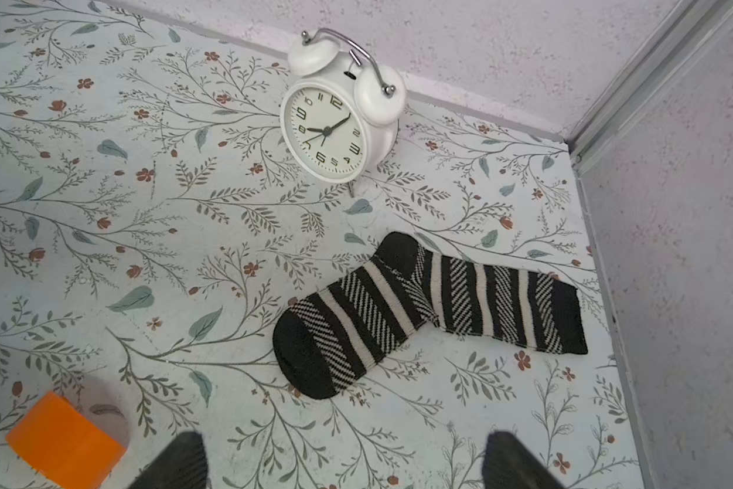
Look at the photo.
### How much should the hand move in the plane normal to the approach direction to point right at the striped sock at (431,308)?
Go 7.9 centimeters right and 13.7 centimeters down.

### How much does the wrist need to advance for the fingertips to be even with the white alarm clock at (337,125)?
Close to 31.5 centimeters.

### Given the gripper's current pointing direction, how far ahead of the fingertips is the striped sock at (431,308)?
That'd be 23.9 centimeters.

